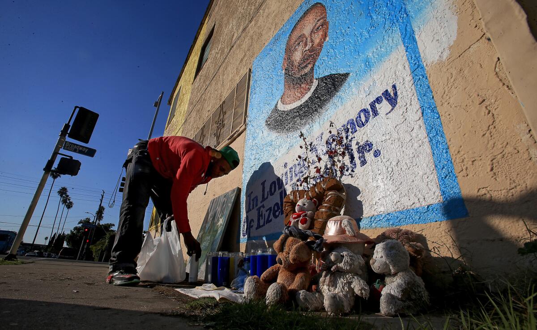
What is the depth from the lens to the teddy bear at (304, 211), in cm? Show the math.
Edge pixels: (309, 198), (297, 228)
Physical size across the view ≈ 25.7 cm
Size in the image = √((309 - 297)² + (228 - 198)²) = 32 px
Focal length ≈ 260 px
Depth = focal length × physical size / size in the image = 260 × 25.7 / 32 = 208.8 cm
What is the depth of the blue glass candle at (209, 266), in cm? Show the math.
Edge pixels: (209, 252), (207, 283)
Physical size across the view ≈ 32.4 cm
Size in the image = √((209 - 207)² + (283 - 252)²) = 31 px
Depth = focal length × physical size / size in the image = 260 × 32.4 / 31 = 271.7 cm
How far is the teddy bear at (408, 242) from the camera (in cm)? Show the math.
Edge pixels: (375, 237), (423, 272)
Physical size across the view ≈ 32.8 cm
Size in the image = √((423 - 375)² + (272 - 237)²) = 59 px
Depth = focal length × physical size / size in the image = 260 × 32.8 / 59 = 144.5 cm
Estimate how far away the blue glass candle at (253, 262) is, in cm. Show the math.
Edge pixels: (253, 249), (253, 275)
Physical size across the view ≈ 22.9 cm
Size in the image = 275 - 249 = 26 px
Depth = focal length × physical size / size in the image = 260 × 22.9 / 26 = 229.0 cm
